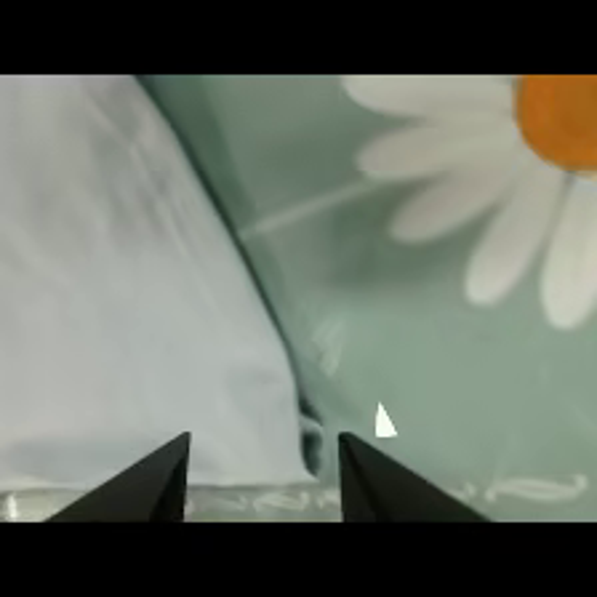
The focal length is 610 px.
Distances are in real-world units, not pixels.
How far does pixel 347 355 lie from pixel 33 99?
0.484 ft

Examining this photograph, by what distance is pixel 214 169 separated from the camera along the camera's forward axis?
0.205 meters

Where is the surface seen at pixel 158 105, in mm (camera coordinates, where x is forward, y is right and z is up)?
(201, -33, 74)

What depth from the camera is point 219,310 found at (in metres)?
0.237

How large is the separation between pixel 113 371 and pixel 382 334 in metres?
0.137

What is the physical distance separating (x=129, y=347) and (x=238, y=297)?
0.070m

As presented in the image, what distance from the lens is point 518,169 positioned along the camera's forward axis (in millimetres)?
162

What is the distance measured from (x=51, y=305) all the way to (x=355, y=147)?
16.6 cm

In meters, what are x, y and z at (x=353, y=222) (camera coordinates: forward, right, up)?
(0.192, 0.030, 0.034)

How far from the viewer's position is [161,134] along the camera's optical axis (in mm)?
206

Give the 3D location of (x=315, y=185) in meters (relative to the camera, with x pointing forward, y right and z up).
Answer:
(0.191, 0.018, 0.046)

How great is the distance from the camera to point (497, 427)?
21.0 cm

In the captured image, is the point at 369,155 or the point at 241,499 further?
the point at 241,499

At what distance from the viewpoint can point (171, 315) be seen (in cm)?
25.0

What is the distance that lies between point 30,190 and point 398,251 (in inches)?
5.95

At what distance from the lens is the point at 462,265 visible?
0.184 m

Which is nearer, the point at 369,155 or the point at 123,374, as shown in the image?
the point at 369,155

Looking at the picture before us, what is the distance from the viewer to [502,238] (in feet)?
0.572

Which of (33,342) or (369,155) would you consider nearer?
(369,155)

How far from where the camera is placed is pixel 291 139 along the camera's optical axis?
0.610ft

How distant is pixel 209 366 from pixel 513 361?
120 millimetres
